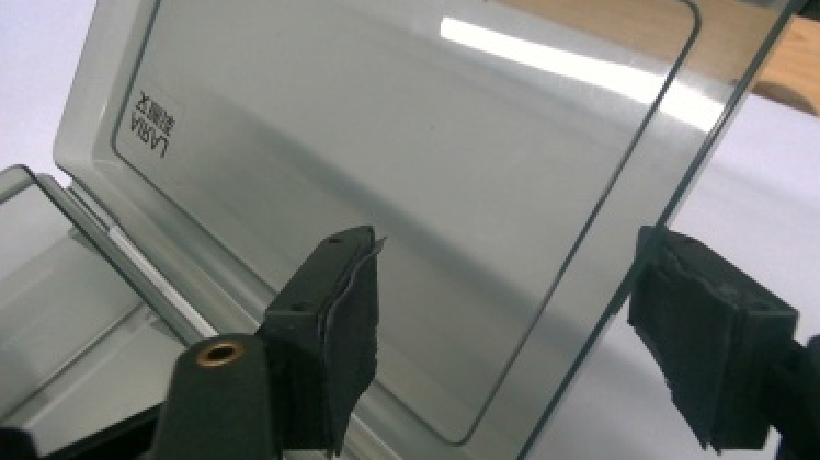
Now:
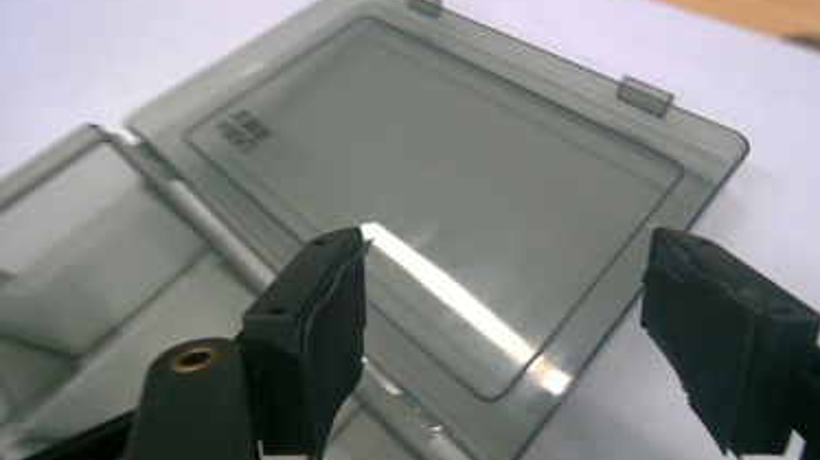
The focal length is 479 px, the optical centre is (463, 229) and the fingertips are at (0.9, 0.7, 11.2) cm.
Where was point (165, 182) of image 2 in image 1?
[104, 230]
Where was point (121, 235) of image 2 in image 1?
[48, 289]
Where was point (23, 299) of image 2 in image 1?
out of view
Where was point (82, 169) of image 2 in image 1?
[8, 215]
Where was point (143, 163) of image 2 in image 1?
[75, 210]
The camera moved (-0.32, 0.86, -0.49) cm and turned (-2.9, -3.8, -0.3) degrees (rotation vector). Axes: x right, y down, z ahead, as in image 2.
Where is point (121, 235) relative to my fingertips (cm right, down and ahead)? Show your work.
In image 1: (48, 289)
Lens distortion: small
With the camera's turn undone = (48, 289) rotated by (2.9, 3.8, 0.3) degrees = (102, 260)
Parallax in y = 260 - 235 = 25 px
Pixels from centre = 260 - 229 = 31 px
Depth = (focal length · move down - pixels from centre · move ahead) / parallax = (479 · 0.86 - 31 · (-0.49)) / 25 = (411.94 - (-15.19)) / 25 = 427.13 / 25 = 17.1 cm
Right of the camera ≈ -12.4 cm
Down from the camera ≈ 0.2 cm
Offset = (right, down, depth) - fingertips = (-12.4, 0.2, 17.1) - (0.9, 0.7, 11.2) = (-13.3, -0.5, 5.9) cm
Between the fingers? no
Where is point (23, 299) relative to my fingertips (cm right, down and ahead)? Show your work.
In image 1: out of view, so can't triangulate
Depth ≈ 15.0 cm
Right of the camera ≈ -14.0 cm
Down from the camera ≈ 2.2 cm
Offset = (right, down, depth) - fingertips = (-14.0, 2.2, 15.0) - (0.9, 0.7, 11.2) = (-14.9, 1.5, 3.8) cm
Between the fingers? no
